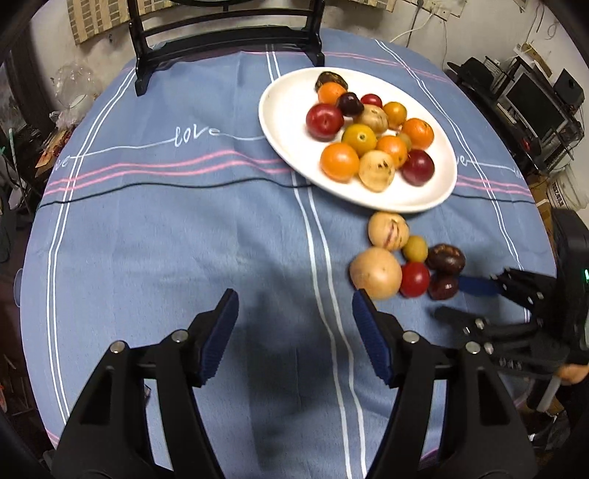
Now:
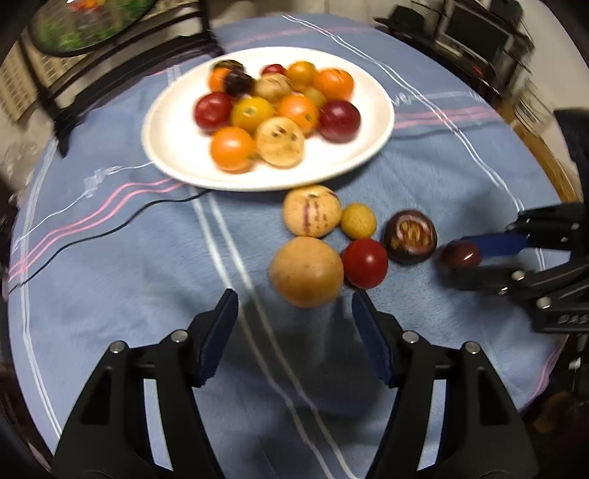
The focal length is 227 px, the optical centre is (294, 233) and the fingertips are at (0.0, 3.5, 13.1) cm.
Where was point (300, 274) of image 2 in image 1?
[378, 274]
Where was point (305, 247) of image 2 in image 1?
[384, 256]
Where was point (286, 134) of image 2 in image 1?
[386, 168]
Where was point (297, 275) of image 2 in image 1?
[376, 274]
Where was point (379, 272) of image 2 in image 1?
[422, 290]
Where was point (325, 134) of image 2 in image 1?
[404, 173]
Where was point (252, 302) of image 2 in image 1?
[328, 286]
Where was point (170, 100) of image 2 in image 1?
[278, 90]
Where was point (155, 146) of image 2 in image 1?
[270, 129]
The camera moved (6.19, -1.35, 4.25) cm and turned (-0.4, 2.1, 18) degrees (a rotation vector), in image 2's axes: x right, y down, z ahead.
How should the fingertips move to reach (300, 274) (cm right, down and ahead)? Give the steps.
In image 1: (378, 274)
Lens distortion: too large to triangulate
Depth ≈ 12.4 cm
Right of the camera = (x - centre x) · depth / focal length = (300 - 294) · 12.4 / 227 = 0.3 cm
Down from the camera = (y - centre y) · depth / focal length = (274 - 233) · 12.4 / 227 = 2.2 cm
From the fingertips = (right, down, depth) - fingertips = (0.3, 2.2, 12.4) - (0.0, 3.5, 13.1) = (0.3, -1.3, -0.7) cm
If I closed now, would that point be between the fingertips? maybe
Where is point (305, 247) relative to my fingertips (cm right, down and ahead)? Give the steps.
In image 1: (384, 256)
Lens distortion: too large to triangulate
Depth ≈ 13.2 cm
Right of the camera = (x - centre x) · depth / focal length = (305 - 294) · 13.2 / 227 = 0.6 cm
Down from the camera = (y - centre y) · depth / focal length = (247 - 233) · 13.2 / 227 = 0.8 cm
From the fingertips = (right, down, depth) - fingertips = (0.6, 0.8, 13.2) - (0.0, 3.5, 13.1) = (0.6, -2.7, 0.1) cm
If I closed now, would that point be between the fingertips? no
